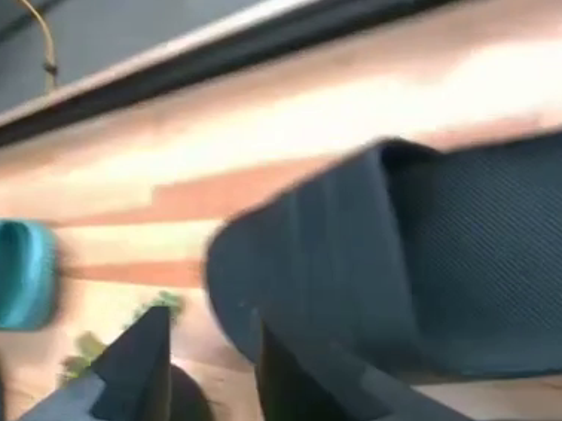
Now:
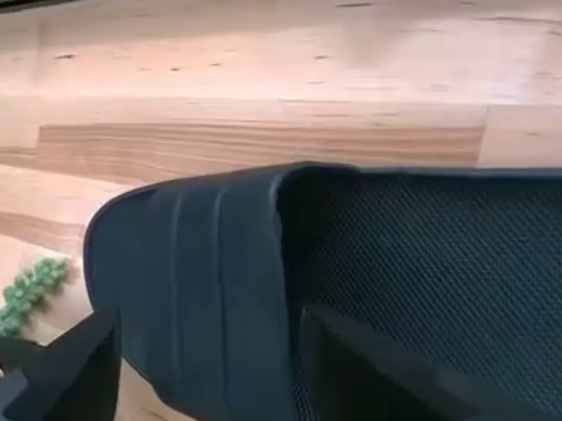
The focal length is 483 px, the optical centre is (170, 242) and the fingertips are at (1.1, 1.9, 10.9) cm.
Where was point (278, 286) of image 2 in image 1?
[395, 243]
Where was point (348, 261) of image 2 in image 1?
[446, 231]
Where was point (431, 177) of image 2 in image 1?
[505, 145]
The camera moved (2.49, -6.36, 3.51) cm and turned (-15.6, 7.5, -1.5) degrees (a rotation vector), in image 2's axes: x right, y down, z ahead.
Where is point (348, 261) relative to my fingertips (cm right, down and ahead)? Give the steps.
Same point in image 1: (446, 231)
Lens distortion: small
With the camera's turn undone = (446, 231) rotated by (15.6, -7.5, 1.5) degrees = (378, 107)
Disparity in y = 107 - 261 = -154 px
Pixels from centre = 107 - 242 = -135 px
Depth = (focal length * move down - pixels from centre * move ahead) / disparity = (483 * (-6.36) - (-135) * 3.51) / (-154) = (-3071.88 - (-473.85)) / (-154) = -2598.03 / (-154) = 16.9 cm
Right of the camera = (x - centre x) * depth / focal length = (348 - 170) * 16.9 / 483 = 6.2 cm
Down from the camera = (y - centre y) * depth / focal length = (261 - 242) * 16.9 / 483 = 0.7 cm
From the fingertips = (right, down, depth) - fingertips = (6.2, 0.7, 16.9) - (1.1, 1.9, 10.9) = (5.1, -1.2, 6.0) cm
Is that point where the fingertips would close? no
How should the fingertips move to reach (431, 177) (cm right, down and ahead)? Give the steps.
Same point in image 1: (505, 145)
Lens distortion: small
With the camera's turn undone = (505, 145) rotated by (15.6, -7.5, 1.5) degrees = (448, 19)
Disparity in y = 19 - 177 = -158 px
Pixels from centre = 19 - 242 = -223 px
Depth = (focal length * move down - pixels from centre * move ahead) / disparity = (483 * (-6.36) - (-223) * 3.51) / (-158) = (-3071.88 - (-782.73)) / (-158) = -2289.15 / (-158) = 14.5 cm
Right of the camera = (x - centre x) * depth / focal length = (431 - 170) * 14.5 / 483 = 7.8 cm
Down from the camera = (y - centre y) * depth / focal length = (177 - 242) * 14.5 / 483 = -2.0 cm
From the fingertips = (right, down, depth) - fingertips = (7.8, -2.0, 14.5) - (1.1, 1.9, 10.9) = (6.7, -3.9, 3.6) cm
Is that point where the fingertips would close? no
